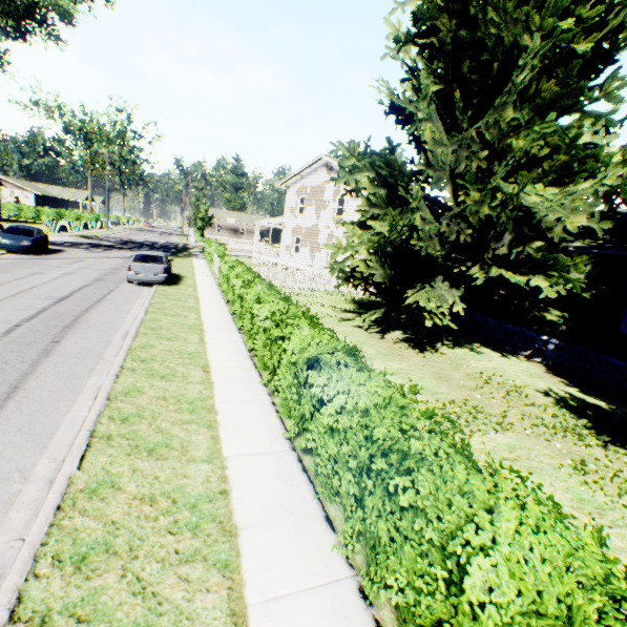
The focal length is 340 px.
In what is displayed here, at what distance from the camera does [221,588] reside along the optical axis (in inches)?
128

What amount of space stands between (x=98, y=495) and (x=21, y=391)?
371 centimetres

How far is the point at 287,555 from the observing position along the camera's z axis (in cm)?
370

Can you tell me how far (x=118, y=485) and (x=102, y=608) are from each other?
1.57 meters

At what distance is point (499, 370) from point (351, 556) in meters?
9.95

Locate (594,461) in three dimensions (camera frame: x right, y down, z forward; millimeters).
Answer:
(5561, 2926, 6514)

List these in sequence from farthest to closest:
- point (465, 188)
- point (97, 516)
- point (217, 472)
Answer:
1. point (465, 188)
2. point (217, 472)
3. point (97, 516)

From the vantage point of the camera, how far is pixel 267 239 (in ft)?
233

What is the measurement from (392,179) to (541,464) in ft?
32.6

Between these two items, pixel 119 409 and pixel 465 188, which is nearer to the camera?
pixel 119 409

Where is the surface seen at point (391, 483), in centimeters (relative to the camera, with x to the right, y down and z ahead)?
(65, 143, 278)

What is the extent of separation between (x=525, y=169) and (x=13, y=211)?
7045 cm

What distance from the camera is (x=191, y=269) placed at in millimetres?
24911

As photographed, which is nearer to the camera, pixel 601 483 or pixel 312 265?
pixel 601 483

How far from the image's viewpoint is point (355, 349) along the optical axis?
230 inches

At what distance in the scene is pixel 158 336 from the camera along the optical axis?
9994mm

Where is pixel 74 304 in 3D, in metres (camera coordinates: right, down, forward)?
(-8.81, -0.34, 12.49)

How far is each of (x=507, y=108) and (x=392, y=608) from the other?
34.9 feet

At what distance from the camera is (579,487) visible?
573 centimetres

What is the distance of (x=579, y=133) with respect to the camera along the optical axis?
8.76 m

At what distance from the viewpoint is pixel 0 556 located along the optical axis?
11.2ft

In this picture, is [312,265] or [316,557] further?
[312,265]

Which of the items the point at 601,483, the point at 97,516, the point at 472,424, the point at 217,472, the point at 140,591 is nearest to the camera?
the point at 140,591
